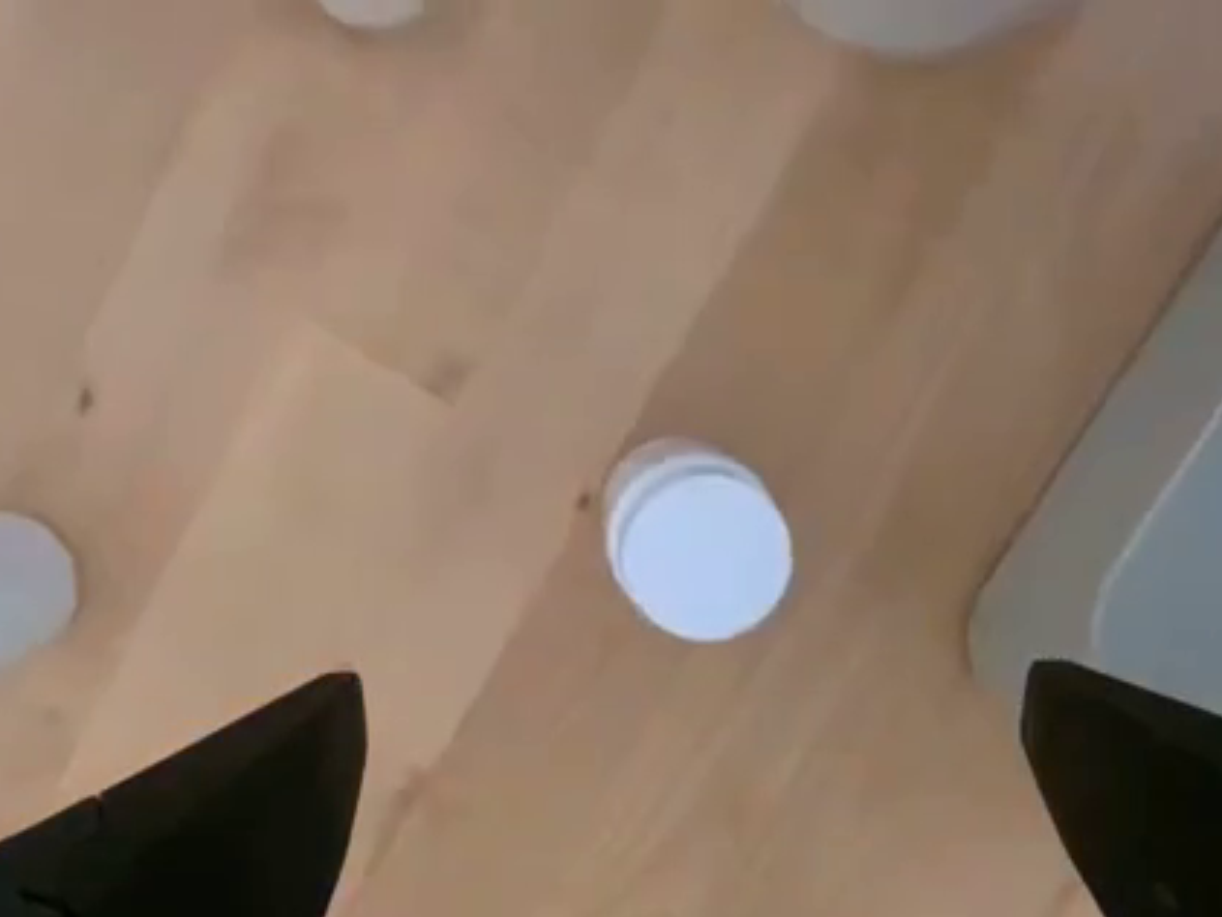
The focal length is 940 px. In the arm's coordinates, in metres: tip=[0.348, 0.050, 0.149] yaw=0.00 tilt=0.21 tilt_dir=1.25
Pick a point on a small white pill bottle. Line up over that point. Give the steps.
Small white pill bottle: at (698, 544)
Going straight down, the gripper lands at: (625, 565)
Offset right in the picture ≈ 0.015 m
Offset up in the picture ≈ 0.005 m
Picture right, in the arm's axes = (cos(yaw), sin(yaw)) = (cos(0.00), sin(0.00)) = (1.000, 0.000)
Picture up, in the arm's axes = (-sin(yaw), cos(yaw)) = (0.000, 1.000)
Move = offset right × picture right + offset up × picture up = 0.015 × (1.000, 0.000) + 0.005 × (0.000, 1.000) = (0.015, 0.005) m
Target = tip + move = (0.348, 0.050) + (0.015, 0.005) = (0.363, 0.055) m
Distance to move = √(0.015² + 0.005²) = 0.016 m
Already lined up (within 0.02 m)? 0.016 < 0.02, so yes
